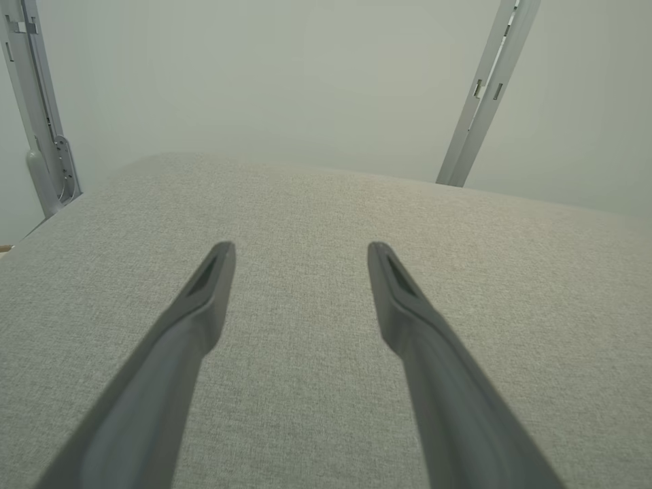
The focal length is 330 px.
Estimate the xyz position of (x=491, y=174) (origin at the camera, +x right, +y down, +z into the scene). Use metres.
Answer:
(0.408, -0.175, 0.860)

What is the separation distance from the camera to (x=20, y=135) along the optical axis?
61.6cm

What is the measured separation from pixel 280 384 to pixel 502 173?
835 mm

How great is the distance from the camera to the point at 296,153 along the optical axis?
0.821 meters

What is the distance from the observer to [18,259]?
0.878 feet

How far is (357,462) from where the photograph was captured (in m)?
0.197

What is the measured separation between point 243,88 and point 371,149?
33.5 cm

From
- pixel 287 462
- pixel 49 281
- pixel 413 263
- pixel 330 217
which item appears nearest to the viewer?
pixel 287 462

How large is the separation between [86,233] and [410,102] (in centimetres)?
69.9

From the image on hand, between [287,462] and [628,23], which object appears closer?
[287,462]

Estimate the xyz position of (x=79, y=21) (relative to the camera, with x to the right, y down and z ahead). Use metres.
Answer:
(-0.537, -0.491, 0.637)

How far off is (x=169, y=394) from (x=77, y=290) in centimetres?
24.9

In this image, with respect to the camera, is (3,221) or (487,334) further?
(3,221)

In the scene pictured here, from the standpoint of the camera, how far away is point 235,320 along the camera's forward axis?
9.73 inches

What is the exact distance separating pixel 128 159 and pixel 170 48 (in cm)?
30.6

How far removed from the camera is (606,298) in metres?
0.345

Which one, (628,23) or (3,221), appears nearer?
(3,221)

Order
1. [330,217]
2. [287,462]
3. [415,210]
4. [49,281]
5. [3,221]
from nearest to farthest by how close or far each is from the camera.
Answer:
[287,462] → [49,281] → [330,217] → [415,210] → [3,221]

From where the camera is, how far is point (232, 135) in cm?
79.3

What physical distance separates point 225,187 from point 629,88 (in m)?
0.896

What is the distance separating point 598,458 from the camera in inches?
8.84

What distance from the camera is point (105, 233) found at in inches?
12.03

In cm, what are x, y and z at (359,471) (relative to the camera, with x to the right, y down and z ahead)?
(1.9, 13.1, 19.5)
